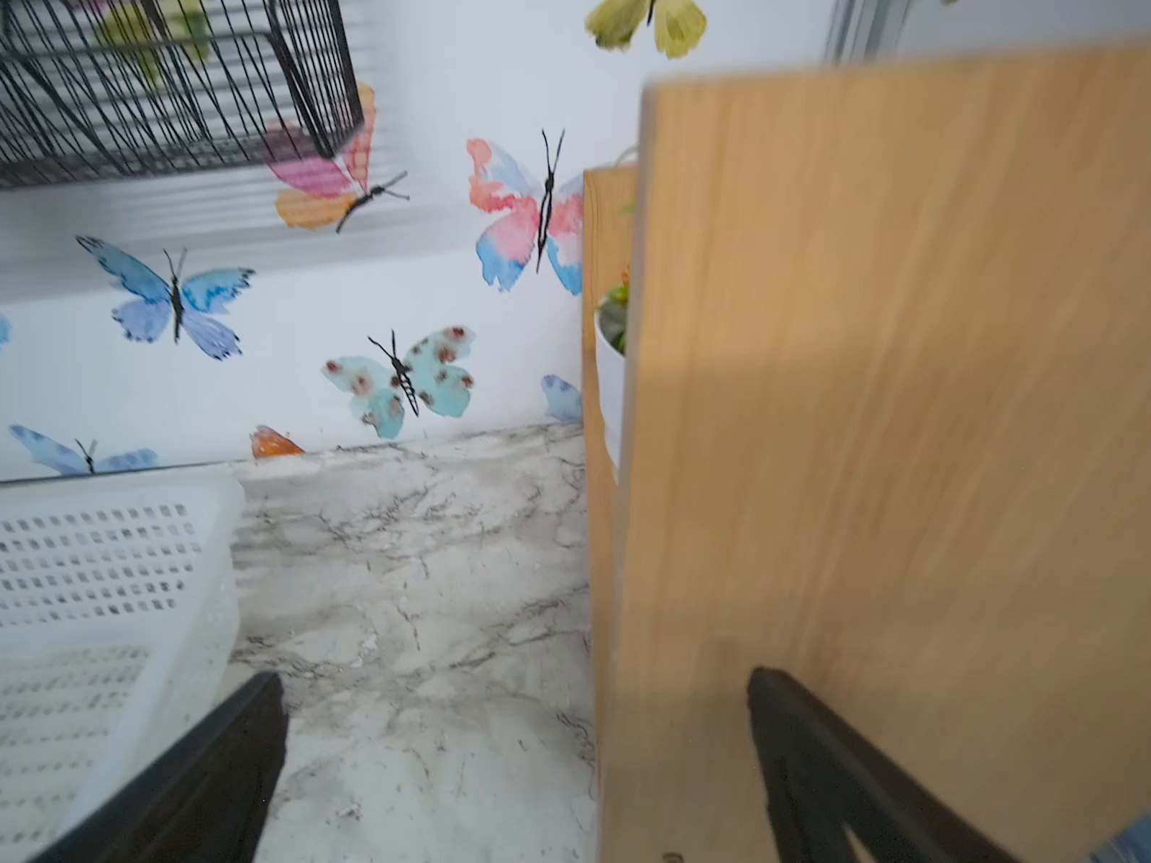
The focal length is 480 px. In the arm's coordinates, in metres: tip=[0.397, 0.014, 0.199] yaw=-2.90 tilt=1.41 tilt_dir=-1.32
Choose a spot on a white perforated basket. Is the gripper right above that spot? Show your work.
White perforated basket: at (24, 618)
Where the gripper would land: below the image
Gap right in the image ≈ -0.357 m
Gap up in the image ≈ 0.156 m
Image right, in the arm's axes = (cos(yaw), sin(yaw)) = (cos(-2.90), sin(-2.90)) = (-0.971, -0.239)
Image up, in the arm's axes = (-sin(yaw), cos(yaw)) = (0.239, -0.971)
Move = gap right · image right + gap up · image up = -0.357 · (-0.971, -0.239) + 0.156 · (0.239, -0.971) = (0.384, -0.066) m
Target = tip + move = (0.397, 0.014) + (0.384, -0.066) = (0.781, -0.052) m
Length of the move = √(0.384² + (-0.066)²) = 0.390 m
Lined up (within 0.02 m)? 0.390 ≥ 0.02, so no
